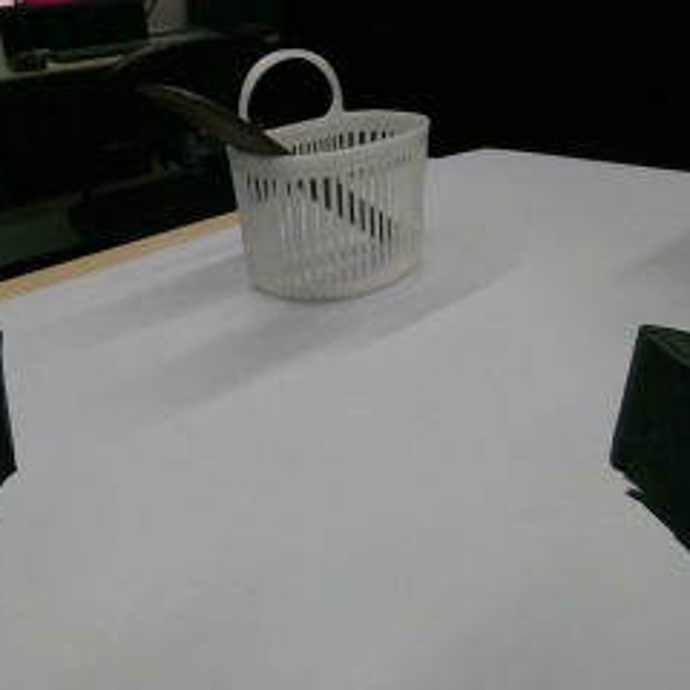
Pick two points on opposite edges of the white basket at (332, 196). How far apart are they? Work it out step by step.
True span ≈ 12.1 cm
Opposite edges: (230, 170), (422, 181)
Span in the image = √((422 - 230)² + (181 - 170)²) = 192 px
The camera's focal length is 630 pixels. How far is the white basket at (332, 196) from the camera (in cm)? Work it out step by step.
Distance from the camera = focal length × true span / span in the image = 630 × 12.1 / 192 = 39.7 cm
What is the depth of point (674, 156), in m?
0.743
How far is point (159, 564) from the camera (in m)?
0.224
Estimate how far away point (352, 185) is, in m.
0.358
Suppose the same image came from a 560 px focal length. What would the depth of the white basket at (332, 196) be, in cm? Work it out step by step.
Distance from the camera = focal length × true span / span in the image = 560 × 12.1 / 192 = 35.3 cm
